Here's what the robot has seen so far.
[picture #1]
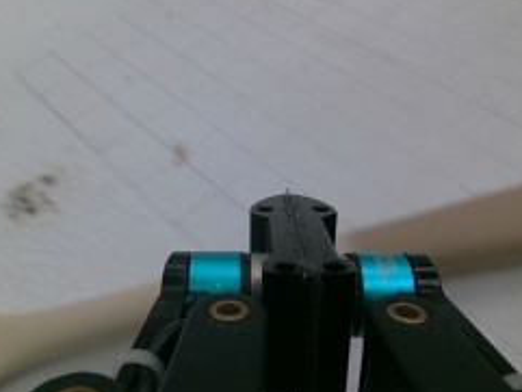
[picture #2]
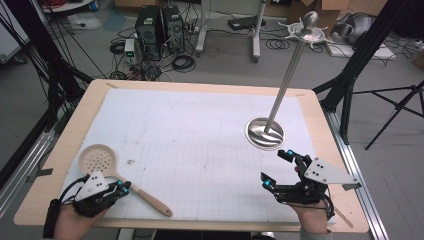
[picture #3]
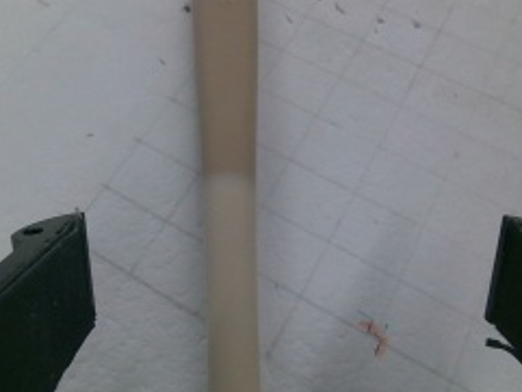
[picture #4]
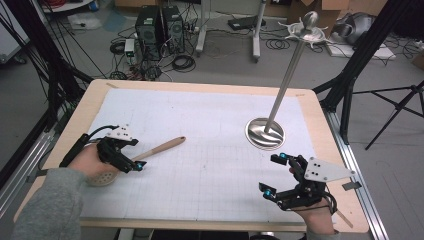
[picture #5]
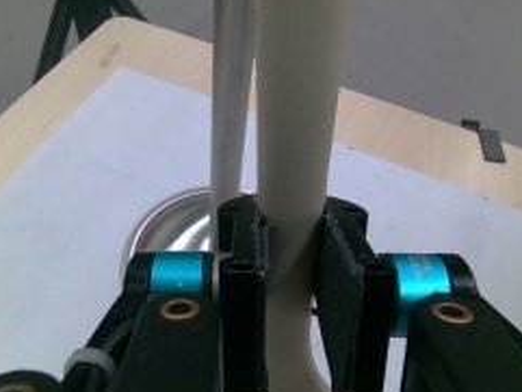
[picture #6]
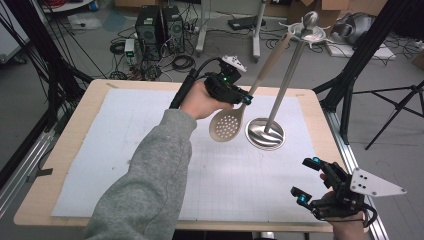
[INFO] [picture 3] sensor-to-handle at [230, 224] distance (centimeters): 14
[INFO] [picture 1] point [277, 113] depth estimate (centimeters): 19
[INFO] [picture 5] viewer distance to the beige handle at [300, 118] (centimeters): 9
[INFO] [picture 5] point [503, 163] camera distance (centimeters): 48
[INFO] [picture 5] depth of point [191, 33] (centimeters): 155
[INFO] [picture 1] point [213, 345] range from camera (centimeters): 6
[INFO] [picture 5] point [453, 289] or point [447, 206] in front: point [453, 289]
